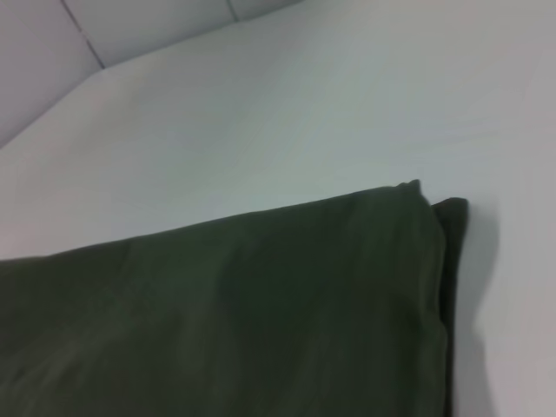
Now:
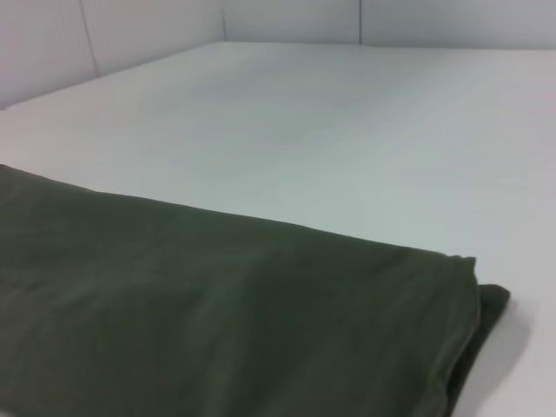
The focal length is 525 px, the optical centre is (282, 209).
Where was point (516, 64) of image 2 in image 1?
out of view
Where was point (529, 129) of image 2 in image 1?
[435, 58]
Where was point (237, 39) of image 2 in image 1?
[114, 61]
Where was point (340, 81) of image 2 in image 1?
[229, 72]
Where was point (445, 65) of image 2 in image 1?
[329, 13]
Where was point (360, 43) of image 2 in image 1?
[236, 20]
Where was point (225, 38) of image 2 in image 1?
[101, 65]
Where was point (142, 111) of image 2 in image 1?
[30, 190]
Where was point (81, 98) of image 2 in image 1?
out of view
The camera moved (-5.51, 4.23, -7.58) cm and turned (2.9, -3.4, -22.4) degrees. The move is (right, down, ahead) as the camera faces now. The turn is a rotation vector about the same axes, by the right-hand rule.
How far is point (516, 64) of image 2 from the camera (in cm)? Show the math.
Match in image 1: out of view, so can't triangulate
Depth: about 87.1 cm
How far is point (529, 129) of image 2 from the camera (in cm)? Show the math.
Match in image 1: (435, 58)
Lens distortion: small
Without the rotation = (435, 58) rotated by (-2.9, 3.4, 22.4) degrees = (509, 159)
Disparity in y = 159 - 129 = 30 px
Pixels from centre = 159 - 209 = -50 px
Depth = (focal length * move down - pixels from centre * move ahead) / disparity = (525 * 4.23 - (-50) * (-7.58)) / 30 = (2220.75 - 379) / 30 = 1841.75 / 30 = 61.4 cm
